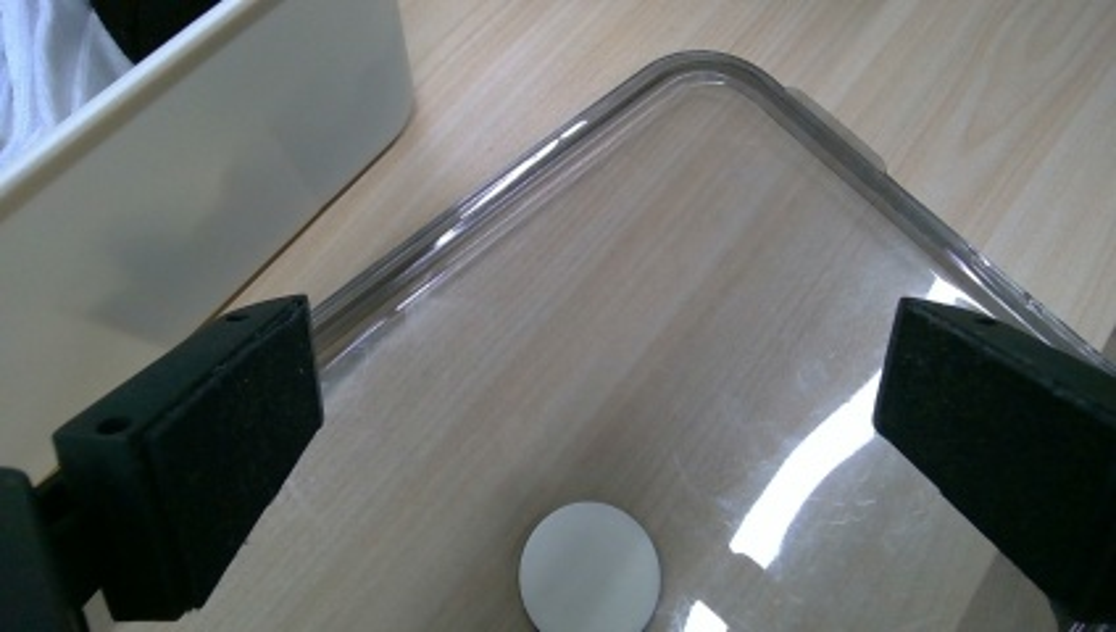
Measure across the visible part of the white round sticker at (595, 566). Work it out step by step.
Actual size ≈ 3.4 cm
Edges: (519, 566), (659, 566)
Apparent size = 659 - 519 = 140 px
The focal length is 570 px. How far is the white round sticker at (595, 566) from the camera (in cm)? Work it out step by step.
Depth = focal length · actual size / apparent size = 570 · 3.4 / 140 = 13.8 cm
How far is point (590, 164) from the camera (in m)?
0.18
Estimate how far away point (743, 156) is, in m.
0.18
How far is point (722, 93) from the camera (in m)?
0.19
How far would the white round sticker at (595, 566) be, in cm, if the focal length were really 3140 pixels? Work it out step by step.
Depth = focal length · actual size / apparent size = 3140 · 3.4 / 140 = 76.3 cm
